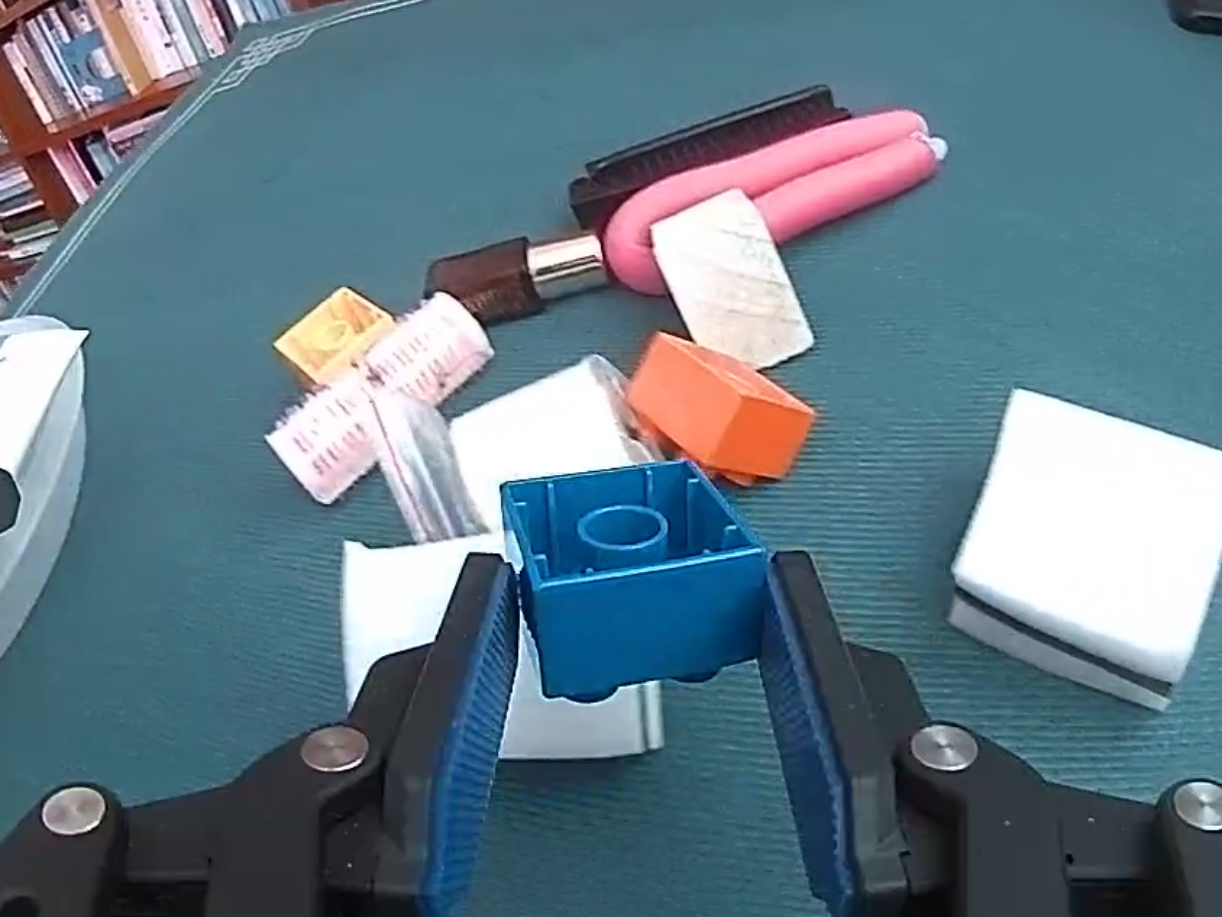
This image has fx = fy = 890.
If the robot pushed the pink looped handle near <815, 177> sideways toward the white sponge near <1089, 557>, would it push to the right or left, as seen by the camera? right
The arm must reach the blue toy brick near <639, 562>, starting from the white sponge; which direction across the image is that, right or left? left
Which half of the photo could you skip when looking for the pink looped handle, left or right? left
